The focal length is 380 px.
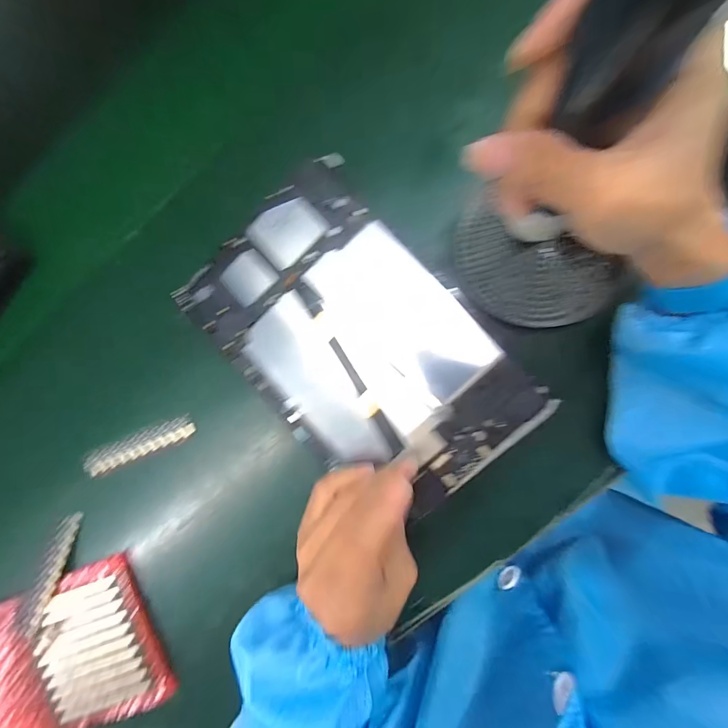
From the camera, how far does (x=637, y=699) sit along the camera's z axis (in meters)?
0.18

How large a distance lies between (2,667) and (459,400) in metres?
0.44

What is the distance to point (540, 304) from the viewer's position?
0.27 m

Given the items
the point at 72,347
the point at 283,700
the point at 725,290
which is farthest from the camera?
the point at 72,347

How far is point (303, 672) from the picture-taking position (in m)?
0.23

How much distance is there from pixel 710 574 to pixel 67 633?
18.56 inches

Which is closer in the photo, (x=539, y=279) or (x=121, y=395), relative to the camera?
(x=539, y=279)

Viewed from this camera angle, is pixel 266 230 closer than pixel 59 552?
Yes

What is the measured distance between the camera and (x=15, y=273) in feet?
1.18

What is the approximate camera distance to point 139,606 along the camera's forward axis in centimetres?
32.3

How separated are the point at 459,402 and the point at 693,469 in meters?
0.15

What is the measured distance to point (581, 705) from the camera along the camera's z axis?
0.19 m

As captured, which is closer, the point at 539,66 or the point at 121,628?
the point at 539,66

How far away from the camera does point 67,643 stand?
31.3 centimetres

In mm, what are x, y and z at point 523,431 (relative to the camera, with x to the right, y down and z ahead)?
(109, 46, 260)

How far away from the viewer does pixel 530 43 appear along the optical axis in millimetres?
136

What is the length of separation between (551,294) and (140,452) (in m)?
0.35

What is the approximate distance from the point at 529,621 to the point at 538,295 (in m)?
0.22

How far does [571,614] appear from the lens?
0.795ft

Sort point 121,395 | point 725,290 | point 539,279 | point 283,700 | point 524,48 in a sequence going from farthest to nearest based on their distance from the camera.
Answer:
point 121,395, point 539,279, point 283,700, point 725,290, point 524,48

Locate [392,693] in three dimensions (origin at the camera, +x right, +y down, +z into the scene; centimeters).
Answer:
(1.9, 22.4, 26.0)

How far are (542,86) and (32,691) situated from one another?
54.1 centimetres

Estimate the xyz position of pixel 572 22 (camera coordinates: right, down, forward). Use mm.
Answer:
(70, -114, 127)
